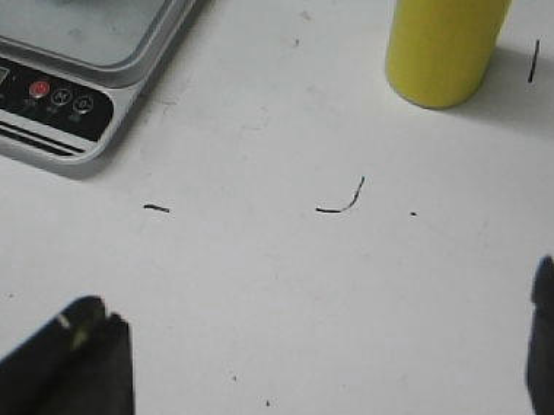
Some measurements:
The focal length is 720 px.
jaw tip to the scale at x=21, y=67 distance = 371 millimetres
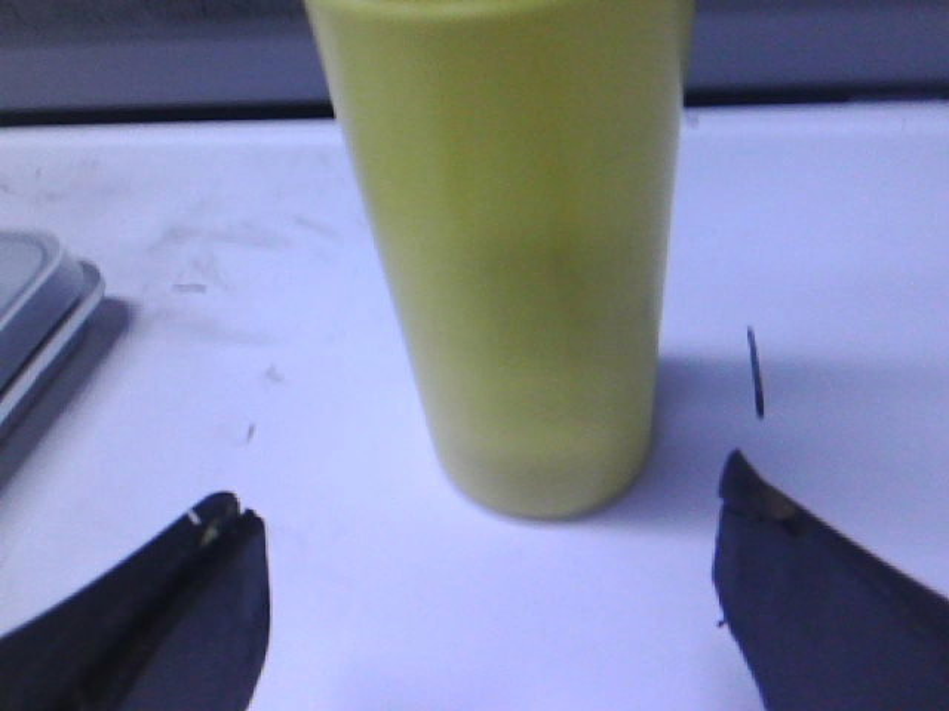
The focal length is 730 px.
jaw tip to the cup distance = 65 millimetres
